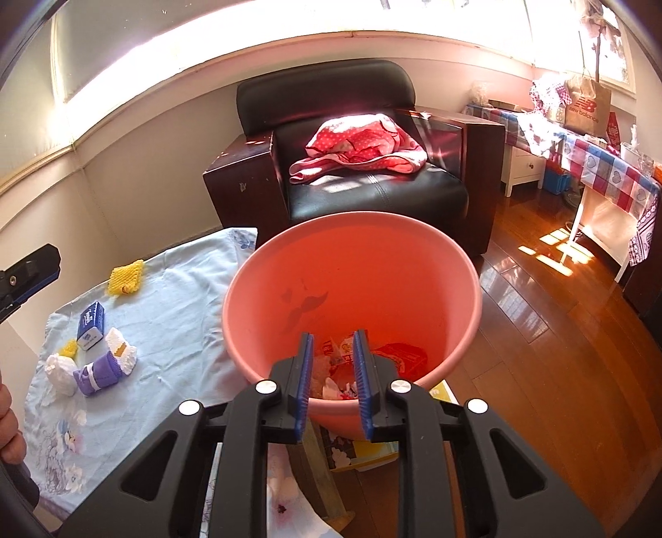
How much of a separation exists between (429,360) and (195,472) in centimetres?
31.8

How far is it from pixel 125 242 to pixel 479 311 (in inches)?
68.93

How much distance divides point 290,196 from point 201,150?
0.726 meters

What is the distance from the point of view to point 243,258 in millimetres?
359

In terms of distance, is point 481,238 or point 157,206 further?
point 157,206

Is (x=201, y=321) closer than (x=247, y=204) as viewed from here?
Yes

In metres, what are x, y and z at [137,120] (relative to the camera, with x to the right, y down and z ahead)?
(-0.955, -0.749, 0.808)

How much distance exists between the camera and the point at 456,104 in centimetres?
121.4

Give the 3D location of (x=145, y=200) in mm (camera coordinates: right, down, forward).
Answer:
(-1041, -401, 1103)

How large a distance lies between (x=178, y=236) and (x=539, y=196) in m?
2.334

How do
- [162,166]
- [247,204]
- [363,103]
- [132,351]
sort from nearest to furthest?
1. [132,351]
2. [247,204]
3. [363,103]
4. [162,166]

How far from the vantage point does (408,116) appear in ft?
2.756

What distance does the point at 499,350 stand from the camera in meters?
0.622

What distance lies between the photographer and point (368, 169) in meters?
0.797

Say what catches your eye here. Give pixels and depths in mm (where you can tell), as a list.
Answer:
- red packet [403,355]: 351 mm
- white foam net [122,352]
- purple wrapper [99,374]

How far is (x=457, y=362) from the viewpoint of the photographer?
0.139 meters

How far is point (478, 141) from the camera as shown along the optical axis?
1.955ft

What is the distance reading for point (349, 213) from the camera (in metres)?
0.292
